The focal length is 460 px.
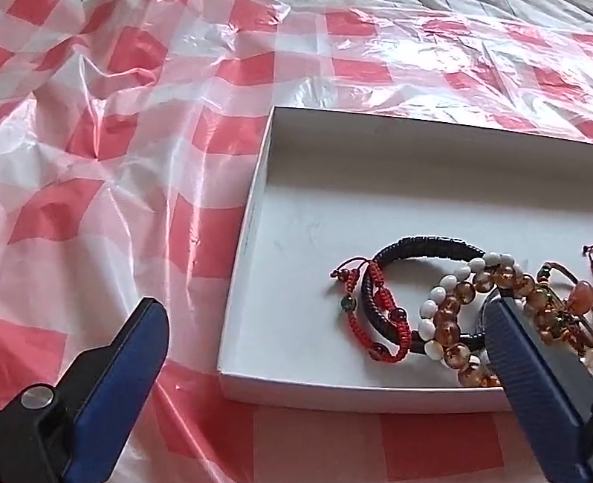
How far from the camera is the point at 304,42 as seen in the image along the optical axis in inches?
17.73

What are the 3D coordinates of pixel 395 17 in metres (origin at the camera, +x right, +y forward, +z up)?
(0.118, 0.494, 0.266)

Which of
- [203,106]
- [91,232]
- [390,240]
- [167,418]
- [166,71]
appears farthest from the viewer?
[166,71]

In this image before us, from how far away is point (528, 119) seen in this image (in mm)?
358

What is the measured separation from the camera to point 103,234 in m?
0.24

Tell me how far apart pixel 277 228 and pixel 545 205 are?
0.614ft

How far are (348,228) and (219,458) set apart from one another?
0.494 feet

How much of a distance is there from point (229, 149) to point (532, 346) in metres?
0.27

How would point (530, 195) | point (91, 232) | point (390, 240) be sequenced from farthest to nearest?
point (530, 195) > point (390, 240) > point (91, 232)

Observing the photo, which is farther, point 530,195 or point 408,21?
point 408,21

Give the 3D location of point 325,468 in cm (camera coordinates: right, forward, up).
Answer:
(1.1, 18.5, -10.1)

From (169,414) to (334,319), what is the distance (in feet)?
0.32

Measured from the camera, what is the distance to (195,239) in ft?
0.85

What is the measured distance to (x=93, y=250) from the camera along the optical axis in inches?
9.05

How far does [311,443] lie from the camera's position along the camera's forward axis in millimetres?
193

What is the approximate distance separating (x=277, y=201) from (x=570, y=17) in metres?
0.58

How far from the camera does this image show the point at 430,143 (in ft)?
0.97

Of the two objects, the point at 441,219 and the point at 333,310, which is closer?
the point at 333,310

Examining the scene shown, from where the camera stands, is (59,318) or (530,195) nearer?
(59,318)

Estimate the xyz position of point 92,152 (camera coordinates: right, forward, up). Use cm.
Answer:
(-15.8, 32.3, 6.4)

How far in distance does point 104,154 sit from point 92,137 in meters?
0.02

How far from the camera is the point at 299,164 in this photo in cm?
30.2

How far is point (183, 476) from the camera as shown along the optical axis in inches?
6.52
